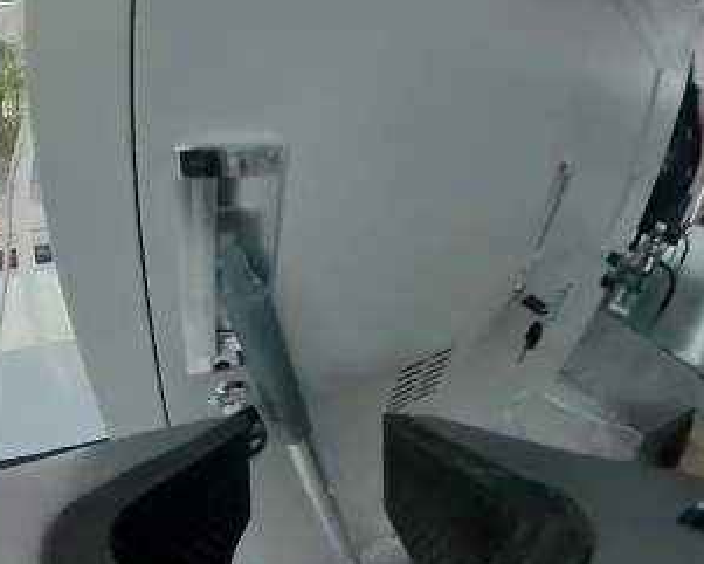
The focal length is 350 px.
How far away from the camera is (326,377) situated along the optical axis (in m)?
0.226

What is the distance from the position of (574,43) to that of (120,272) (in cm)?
30.2

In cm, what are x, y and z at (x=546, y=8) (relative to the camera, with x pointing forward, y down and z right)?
(16.3, -15.7, 11.9)

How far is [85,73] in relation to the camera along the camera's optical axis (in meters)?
0.072

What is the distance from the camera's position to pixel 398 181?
0.168 metres

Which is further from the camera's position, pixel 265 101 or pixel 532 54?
pixel 532 54

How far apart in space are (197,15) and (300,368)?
0.588 feet

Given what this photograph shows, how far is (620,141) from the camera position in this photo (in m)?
0.346

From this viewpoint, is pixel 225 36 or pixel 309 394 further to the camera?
pixel 309 394

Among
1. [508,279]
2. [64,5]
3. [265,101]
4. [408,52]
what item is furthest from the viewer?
[508,279]

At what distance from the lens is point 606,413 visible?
3.698 feet

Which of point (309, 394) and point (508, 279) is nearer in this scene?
point (309, 394)

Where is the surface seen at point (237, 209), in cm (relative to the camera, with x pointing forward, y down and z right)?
(12.6, -2.7, -4.3)

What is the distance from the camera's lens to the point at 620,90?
0.927ft

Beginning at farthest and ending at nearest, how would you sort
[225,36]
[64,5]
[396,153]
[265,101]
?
[396,153], [265,101], [225,36], [64,5]

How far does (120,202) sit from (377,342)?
7.14 inches

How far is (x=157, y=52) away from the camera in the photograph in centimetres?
8.1

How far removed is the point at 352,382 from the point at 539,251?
22.4 centimetres

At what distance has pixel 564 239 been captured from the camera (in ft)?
1.203

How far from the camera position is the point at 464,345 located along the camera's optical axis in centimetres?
33.6

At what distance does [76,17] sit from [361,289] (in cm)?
17.2

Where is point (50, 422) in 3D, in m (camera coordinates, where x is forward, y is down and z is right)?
(0.560, 0.309, -0.615)

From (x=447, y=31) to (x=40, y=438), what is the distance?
93.7 cm
